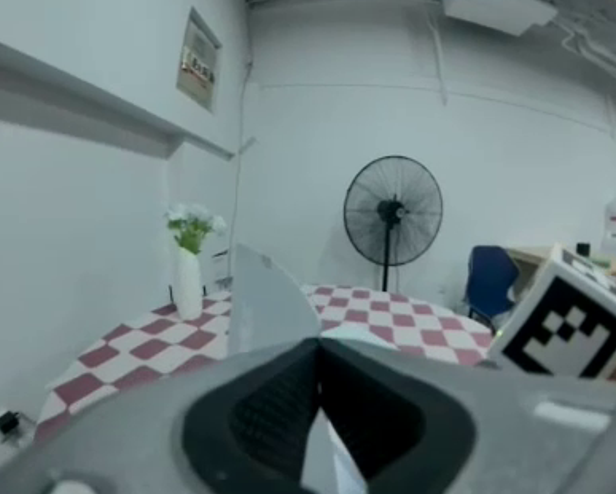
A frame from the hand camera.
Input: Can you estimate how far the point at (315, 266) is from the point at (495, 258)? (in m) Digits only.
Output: 1.384
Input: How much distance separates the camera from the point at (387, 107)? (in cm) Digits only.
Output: 171.8
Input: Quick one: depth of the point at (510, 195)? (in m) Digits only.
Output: 1.737
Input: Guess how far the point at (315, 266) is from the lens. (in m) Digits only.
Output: 1.972
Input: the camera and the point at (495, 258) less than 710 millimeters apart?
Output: nope
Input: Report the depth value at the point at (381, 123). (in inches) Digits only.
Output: 68.7
